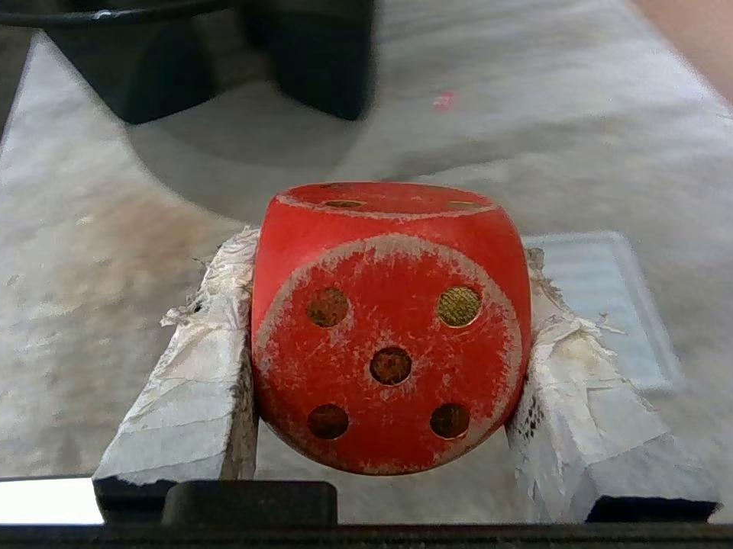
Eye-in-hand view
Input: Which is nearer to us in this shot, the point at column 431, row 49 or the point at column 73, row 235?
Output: The point at column 73, row 235
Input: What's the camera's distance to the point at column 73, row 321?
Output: 81.2cm
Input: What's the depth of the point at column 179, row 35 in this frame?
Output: 95.4cm
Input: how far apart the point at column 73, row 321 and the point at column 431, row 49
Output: 96.0cm
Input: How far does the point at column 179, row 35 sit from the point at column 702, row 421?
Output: 110.0cm
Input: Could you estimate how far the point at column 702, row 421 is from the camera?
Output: 68.7cm
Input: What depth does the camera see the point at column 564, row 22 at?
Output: 118.9cm
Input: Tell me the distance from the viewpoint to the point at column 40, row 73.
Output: 121.6cm
